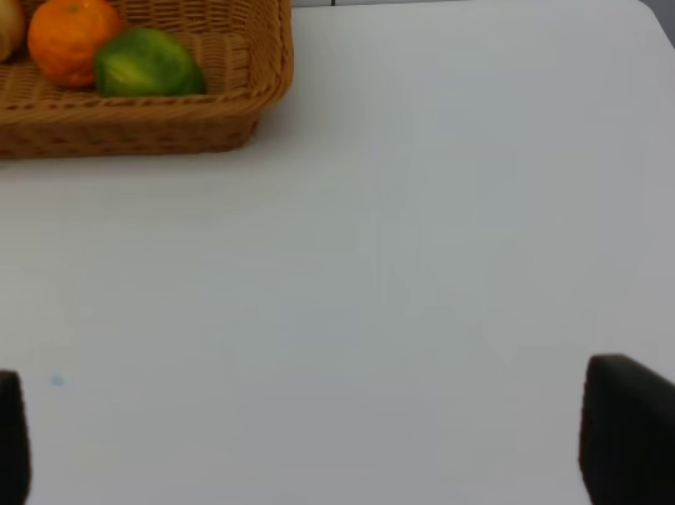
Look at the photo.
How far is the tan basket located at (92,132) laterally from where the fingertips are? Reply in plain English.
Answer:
The lateral move that lines the hand up with the tan basket located at (92,132) is 12.8 cm left.
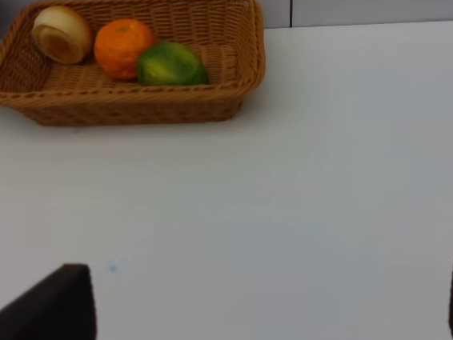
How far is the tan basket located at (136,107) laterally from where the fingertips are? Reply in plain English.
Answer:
The lateral move that lines the hand up with the tan basket located at (136,107) is 12.7 cm left.
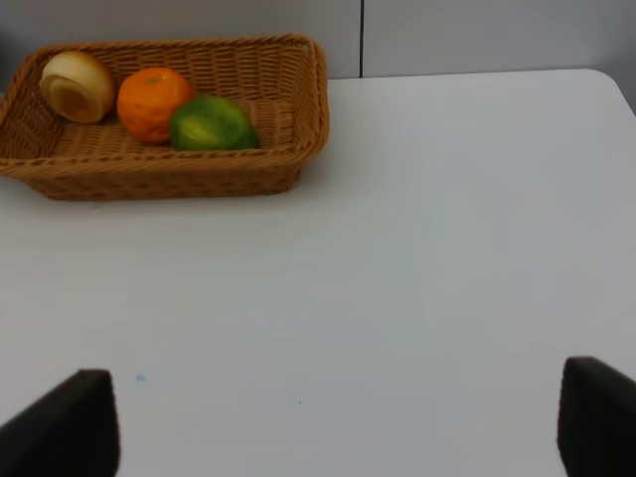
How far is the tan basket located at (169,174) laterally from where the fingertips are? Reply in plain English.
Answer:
The lateral move that lines the hand up with the tan basket located at (169,174) is 12.5 cm left.
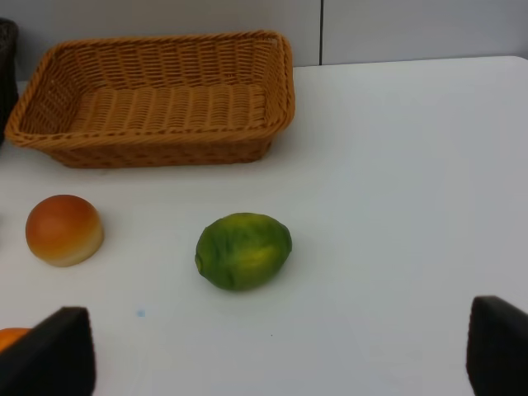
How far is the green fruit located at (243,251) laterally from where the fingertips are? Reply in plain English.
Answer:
The lateral move that lines the hand up with the green fruit located at (243,251) is 1.9 cm left.
